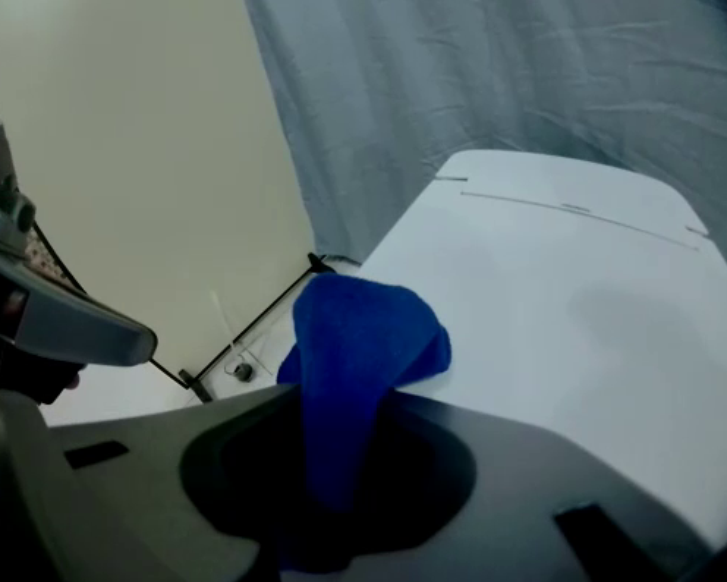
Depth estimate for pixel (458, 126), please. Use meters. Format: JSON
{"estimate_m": 0.398}
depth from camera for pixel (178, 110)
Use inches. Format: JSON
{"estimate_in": 14.6}
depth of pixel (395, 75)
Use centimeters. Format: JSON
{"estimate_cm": 38.5}
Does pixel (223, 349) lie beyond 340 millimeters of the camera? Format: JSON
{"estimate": true}
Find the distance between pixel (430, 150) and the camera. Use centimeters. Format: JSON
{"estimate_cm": 46.8}
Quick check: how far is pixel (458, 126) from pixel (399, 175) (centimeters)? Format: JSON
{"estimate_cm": 20.0}
